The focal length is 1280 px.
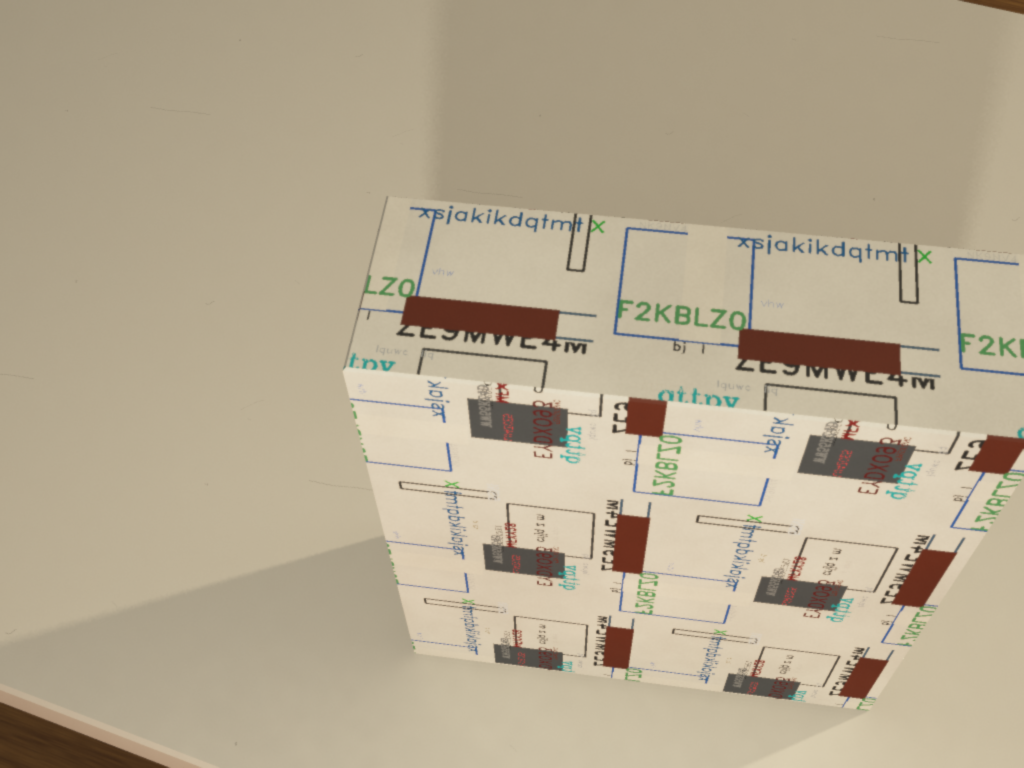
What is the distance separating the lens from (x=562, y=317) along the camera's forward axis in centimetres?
34.1

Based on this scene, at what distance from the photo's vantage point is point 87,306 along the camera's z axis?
0.607 meters

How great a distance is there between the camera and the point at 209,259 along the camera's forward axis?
0.621 m

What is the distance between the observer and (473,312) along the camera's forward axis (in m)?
0.343

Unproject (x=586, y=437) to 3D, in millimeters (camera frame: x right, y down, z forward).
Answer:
(20, 14, 346)

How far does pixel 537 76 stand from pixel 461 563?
339mm

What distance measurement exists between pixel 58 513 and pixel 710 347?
333 millimetres

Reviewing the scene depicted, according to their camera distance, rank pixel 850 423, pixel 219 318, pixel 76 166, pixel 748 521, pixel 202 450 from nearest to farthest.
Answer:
pixel 850 423, pixel 748 521, pixel 202 450, pixel 219 318, pixel 76 166

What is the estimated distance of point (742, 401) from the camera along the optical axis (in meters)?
0.325

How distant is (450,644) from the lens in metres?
0.496

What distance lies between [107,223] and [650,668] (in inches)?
13.73

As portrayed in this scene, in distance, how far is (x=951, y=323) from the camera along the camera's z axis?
33.7 centimetres

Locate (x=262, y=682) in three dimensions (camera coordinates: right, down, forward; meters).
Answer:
(-0.099, 0.118, 0.506)

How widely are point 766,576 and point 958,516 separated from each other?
70 millimetres

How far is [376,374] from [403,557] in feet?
0.378

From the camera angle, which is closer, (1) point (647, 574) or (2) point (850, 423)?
(2) point (850, 423)

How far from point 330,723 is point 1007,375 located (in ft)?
0.960

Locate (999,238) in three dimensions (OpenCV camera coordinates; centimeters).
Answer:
(23.5, -7.0, 61.5)

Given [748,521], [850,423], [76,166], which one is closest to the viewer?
[850,423]

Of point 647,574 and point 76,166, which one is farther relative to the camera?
point 76,166

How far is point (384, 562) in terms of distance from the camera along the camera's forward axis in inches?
20.96

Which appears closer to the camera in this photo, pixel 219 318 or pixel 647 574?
pixel 647 574

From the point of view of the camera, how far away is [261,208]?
637mm
